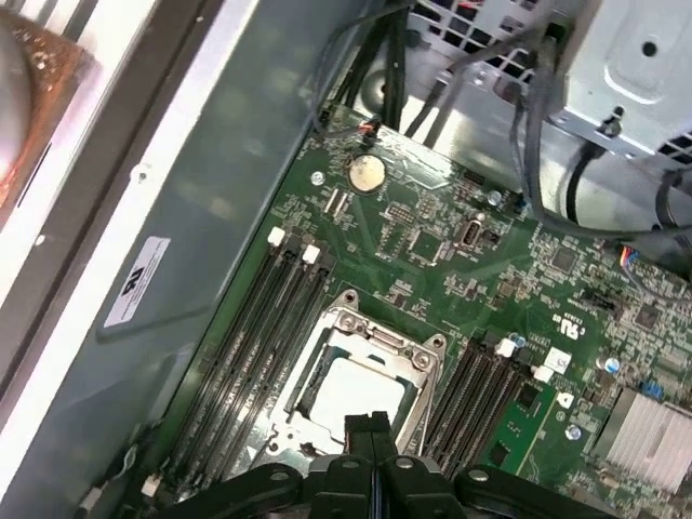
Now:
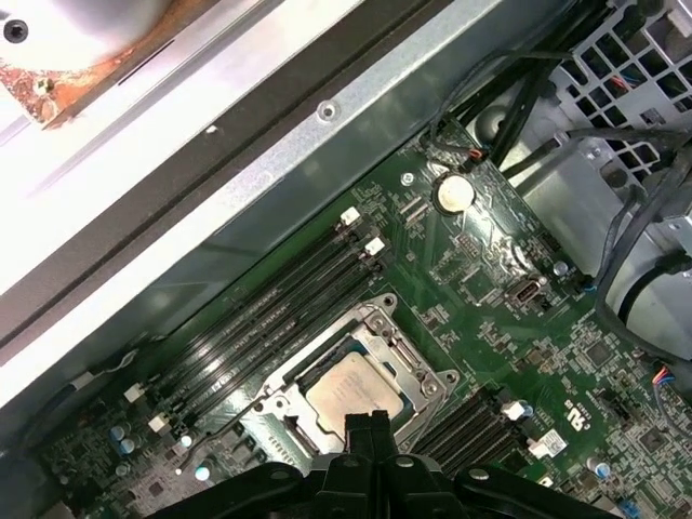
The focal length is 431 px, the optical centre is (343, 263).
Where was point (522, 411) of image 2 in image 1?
[514, 345]
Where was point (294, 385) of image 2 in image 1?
[296, 413]
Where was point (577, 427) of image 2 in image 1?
[574, 336]
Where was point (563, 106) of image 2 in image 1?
[434, 46]
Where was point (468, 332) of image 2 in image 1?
[436, 293]
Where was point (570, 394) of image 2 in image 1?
[554, 308]
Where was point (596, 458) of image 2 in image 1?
[603, 357]
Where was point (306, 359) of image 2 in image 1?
[297, 384]
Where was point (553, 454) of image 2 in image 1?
[562, 370]
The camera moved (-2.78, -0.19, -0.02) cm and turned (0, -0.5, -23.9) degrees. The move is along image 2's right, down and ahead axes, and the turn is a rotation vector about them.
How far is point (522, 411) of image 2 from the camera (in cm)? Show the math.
In image 1: (514, 345)
Lens distortion: small
Corrected for the turn = (514, 345) rotated by (0, 0.5, 23.9) degrees = (470, 408)
Disparity in x = 470 - 522 = -52 px
Pixels from centre = 470 - 343 = 127 px
Depth = (focal length * move right - pixels from centre * move ahead) / disparity = (431 * (-2.78) - 127 * (-0.02)) / (-52) = (-1198.18 - (-2.54)) / (-52) = -1195.64 / (-52) = 23.0 cm
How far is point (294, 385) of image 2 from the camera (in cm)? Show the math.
In image 1: (296, 413)
Lens distortion: small
Corrected for the turn = (296, 413) rotated by (0, 0.5, 23.9) degrees = (243, 382)
Disparity in x = 243 - 294 = -51 px
Pixels from centre = 243 - 343 = -100 px
Depth = (focal length * move right - pixels from centre * move ahead) / disparity = (431 * (-2.78) - (-100) * (-0.02)) / (-51) = (-1198.18 - 2) / (-51) = -1200.18 / (-51) = 23.5 cm
